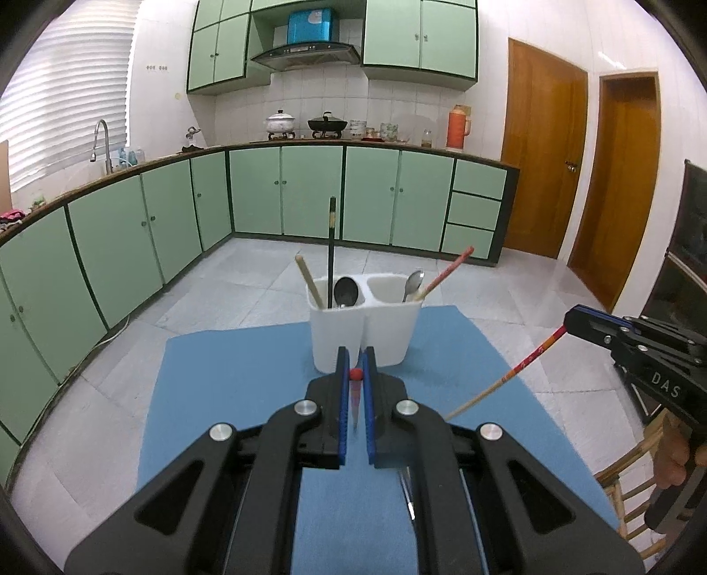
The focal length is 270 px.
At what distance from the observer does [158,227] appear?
122.2 cm

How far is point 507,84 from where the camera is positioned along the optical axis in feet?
4.929

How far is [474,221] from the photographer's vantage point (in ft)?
5.637

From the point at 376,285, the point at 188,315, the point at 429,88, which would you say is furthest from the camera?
the point at 429,88

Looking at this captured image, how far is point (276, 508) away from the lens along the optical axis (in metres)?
0.039

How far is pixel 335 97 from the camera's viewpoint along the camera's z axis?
186.2 cm

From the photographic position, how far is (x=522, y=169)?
1.869 meters

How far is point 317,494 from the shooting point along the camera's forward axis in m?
0.228

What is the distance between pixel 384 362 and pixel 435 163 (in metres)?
1.566

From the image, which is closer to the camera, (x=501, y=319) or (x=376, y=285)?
(x=376, y=285)

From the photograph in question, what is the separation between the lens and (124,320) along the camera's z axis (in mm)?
1085

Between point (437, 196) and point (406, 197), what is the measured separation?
0.207 meters

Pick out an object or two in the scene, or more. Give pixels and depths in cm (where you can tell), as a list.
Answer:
- white two-compartment holder (363, 330): 35.1 cm
- bamboo chopstick (504, 379)
- wooden chair (636, 491)
- red-ended chopstick (355, 375)
- blue table mat (230, 376): 35.7 cm

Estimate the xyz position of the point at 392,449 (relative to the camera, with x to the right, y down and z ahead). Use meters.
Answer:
(0.010, 0.043, 0.063)

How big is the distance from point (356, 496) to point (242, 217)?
2.171m

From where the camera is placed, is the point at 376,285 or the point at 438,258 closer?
the point at 376,285

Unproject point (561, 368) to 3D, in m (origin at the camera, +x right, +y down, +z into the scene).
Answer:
(1.026, 0.388, 1.015)

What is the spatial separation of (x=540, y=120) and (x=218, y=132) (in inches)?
119.10
